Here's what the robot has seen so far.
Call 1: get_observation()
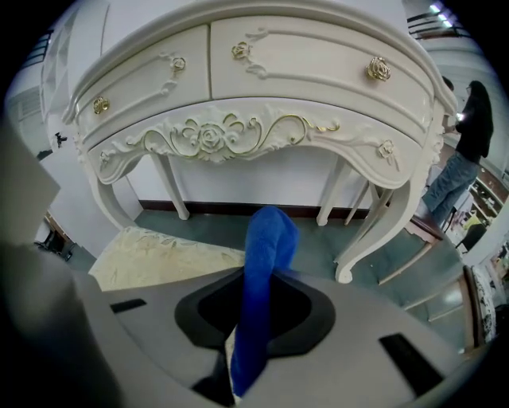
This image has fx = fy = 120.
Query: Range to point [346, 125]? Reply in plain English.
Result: 11.3 centimeters, roughly.
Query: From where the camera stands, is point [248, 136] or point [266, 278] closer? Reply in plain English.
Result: The closer one is point [266, 278].
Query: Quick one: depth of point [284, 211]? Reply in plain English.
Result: Close to 76.9 centimeters.
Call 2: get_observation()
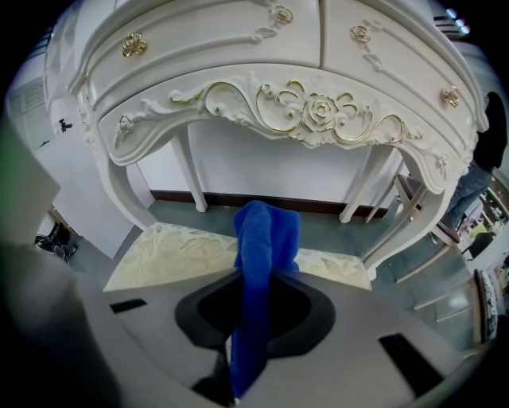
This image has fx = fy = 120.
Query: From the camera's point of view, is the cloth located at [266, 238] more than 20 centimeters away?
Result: Nope
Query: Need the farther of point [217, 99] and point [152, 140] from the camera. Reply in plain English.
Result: It would be point [152, 140].
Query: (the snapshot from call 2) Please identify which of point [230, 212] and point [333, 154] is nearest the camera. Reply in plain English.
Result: Point [333, 154] is nearer.
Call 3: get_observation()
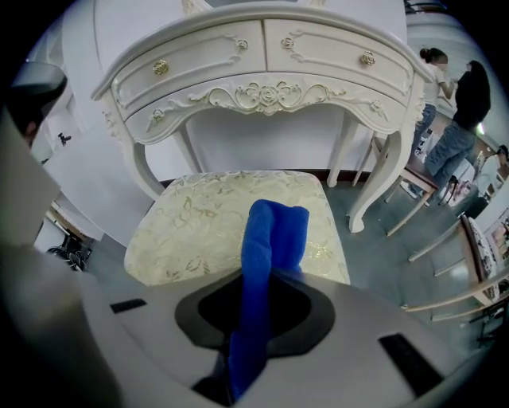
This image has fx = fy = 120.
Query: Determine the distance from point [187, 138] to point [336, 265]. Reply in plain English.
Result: Approximately 78.8 centimeters.
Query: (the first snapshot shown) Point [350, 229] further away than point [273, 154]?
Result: Yep
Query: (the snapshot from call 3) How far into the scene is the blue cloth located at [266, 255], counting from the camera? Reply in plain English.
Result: That's 9.3 centimeters.
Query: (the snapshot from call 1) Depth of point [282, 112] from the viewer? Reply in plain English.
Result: 12.0 centimeters from the camera.
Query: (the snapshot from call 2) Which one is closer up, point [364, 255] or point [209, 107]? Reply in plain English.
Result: Point [209, 107] sits closer.
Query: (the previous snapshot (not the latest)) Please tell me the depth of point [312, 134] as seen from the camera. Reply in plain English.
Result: I'd estimate 11.5 centimeters.
